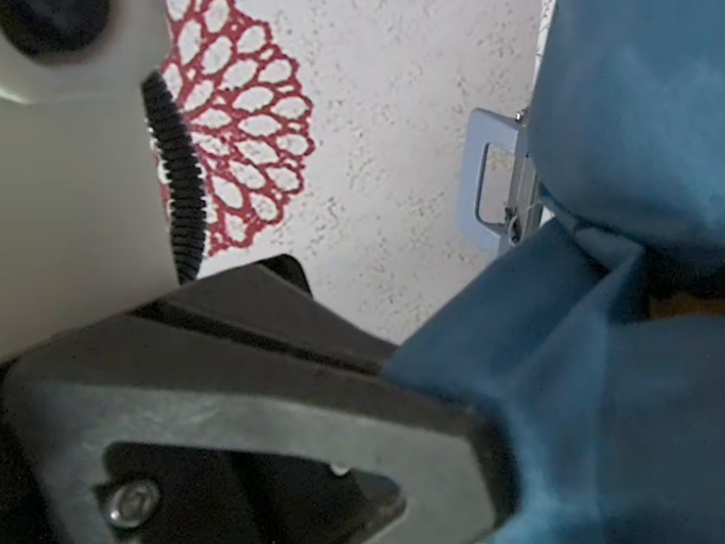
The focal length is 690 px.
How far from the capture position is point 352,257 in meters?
0.637

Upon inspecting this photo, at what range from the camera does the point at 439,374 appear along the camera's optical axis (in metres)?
0.105

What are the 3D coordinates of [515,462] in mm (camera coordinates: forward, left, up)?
(96, -21, -25)

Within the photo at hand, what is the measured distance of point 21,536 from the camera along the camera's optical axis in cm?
13.5

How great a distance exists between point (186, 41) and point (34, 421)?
0.488 m

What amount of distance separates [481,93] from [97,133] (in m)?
0.486

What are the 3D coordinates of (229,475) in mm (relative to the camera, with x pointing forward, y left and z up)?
(135, 21, -33)

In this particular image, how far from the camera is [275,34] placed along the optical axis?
57.4 centimetres

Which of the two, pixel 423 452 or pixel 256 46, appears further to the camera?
pixel 256 46

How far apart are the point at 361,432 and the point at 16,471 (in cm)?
6.0

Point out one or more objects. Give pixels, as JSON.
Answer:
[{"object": "blue pillowcase", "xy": [670, 455]}]

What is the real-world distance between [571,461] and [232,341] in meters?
0.065

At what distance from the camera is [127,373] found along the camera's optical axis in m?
0.123

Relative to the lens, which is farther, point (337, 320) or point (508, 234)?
point (508, 234)

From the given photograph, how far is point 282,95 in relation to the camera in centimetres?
59.0

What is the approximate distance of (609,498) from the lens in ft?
0.293

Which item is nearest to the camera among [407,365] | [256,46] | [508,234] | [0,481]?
[407,365]

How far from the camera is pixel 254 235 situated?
0.626 meters
